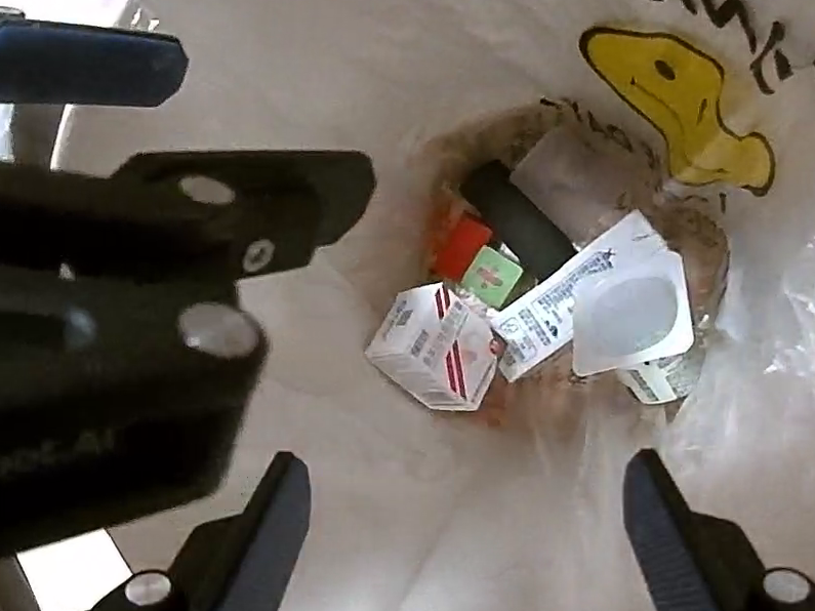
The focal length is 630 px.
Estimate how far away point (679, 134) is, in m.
0.26
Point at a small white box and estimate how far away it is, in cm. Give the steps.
Position in the image: (433, 345)
Opposite edges: (389, 310), (488, 385)
Size in the image = √((488 - 389)² + (385 - 310)²) = 124 px
Actual size ≈ 6.7 cm
Depth = focal length × actual size / size in the image = 630 × 6.7 / 124 = 34.0 cm
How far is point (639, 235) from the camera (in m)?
0.33
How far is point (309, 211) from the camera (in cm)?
9.8
